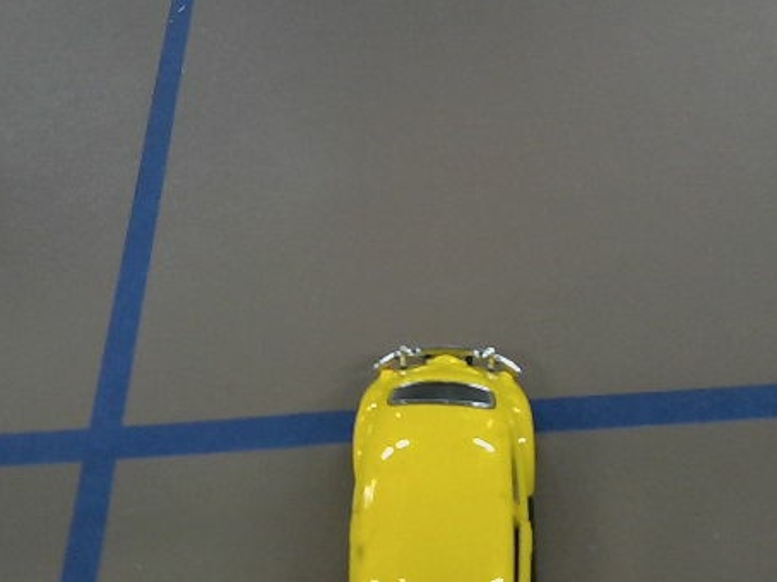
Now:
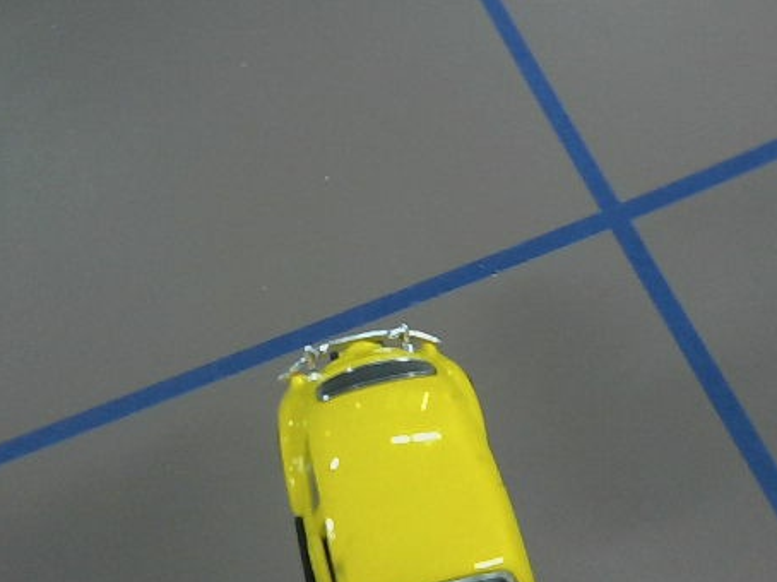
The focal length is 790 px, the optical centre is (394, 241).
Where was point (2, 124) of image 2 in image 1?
[513, 11]
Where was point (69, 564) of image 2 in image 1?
out of view
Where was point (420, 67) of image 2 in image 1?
out of view
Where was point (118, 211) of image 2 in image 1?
[706, 180]
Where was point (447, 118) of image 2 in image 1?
out of view
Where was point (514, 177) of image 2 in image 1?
out of view
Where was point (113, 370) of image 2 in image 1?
[696, 442]
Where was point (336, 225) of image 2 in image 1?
out of view
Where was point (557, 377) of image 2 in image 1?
out of view
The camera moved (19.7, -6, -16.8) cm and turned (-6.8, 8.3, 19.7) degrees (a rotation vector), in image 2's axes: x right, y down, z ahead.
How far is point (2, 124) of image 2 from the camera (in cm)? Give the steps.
In image 1: (513, 11)
Lens distortion: small
Without the rotation = (513, 11) rotated by (6.8, -8.3, -19.7) degrees = (298, -100)
Shift in x = 298 - 2 = 296 px
Pixels from centre = 298 - 394 = -96 px
Depth = (focal length * move right - pixels from centre * move ahead) / shift = (790 * 19.7 - (-96) * (-16.8)) / 296 = (15563 - 1612.8) / 296 = 13950.2 / 296 = 47.1 cm
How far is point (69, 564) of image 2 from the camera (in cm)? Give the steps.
In image 1: out of view, so can't triangulate
Estimated depth: about 35.6 cm
